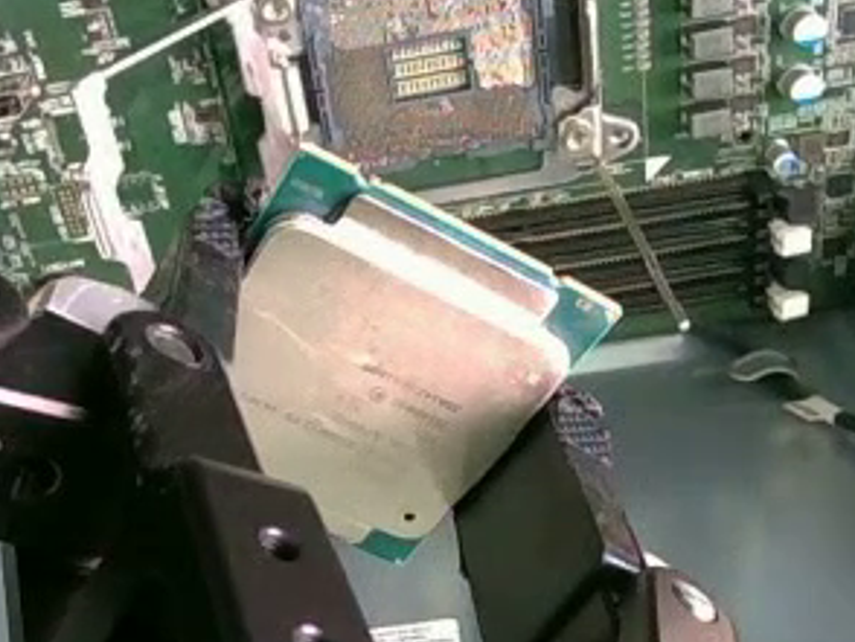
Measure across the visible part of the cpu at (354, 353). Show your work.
True size ≈ 4.1 cm
Edge pixels: (239, 291), (510, 438)
Size in pixels = √((510 - 239)² + (438 - 291)²) = 308 px
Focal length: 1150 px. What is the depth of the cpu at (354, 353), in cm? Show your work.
Distance from the camera = focal length · true size / size in pixels = 1150 · 4.1 / 308 = 15.3 cm
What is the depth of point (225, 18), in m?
0.29
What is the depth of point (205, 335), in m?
0.13
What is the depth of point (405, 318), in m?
0.14
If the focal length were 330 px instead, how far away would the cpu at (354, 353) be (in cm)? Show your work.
Distance from the camera = focal length · true size / size in pixels = 330 · 4.1 / 308 = 4.4 cm
